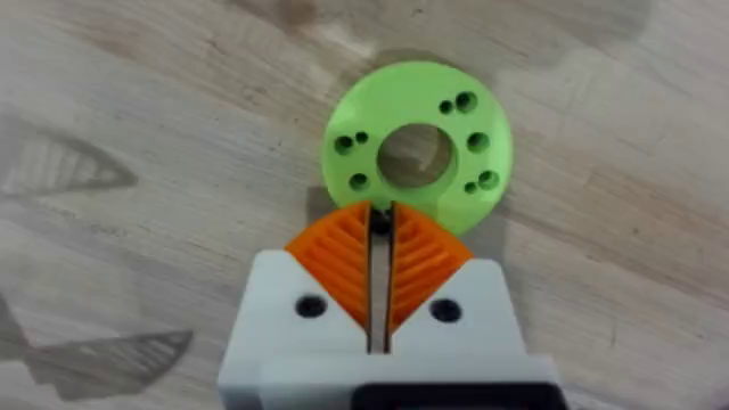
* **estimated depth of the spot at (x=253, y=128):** 21.5 cm.
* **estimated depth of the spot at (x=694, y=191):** 23.3 cm.
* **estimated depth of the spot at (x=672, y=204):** 23.5 cm.
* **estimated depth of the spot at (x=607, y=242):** 24.1 cm.
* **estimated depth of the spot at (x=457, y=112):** 19.0 cm.
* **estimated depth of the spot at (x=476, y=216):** 20.5 cm.
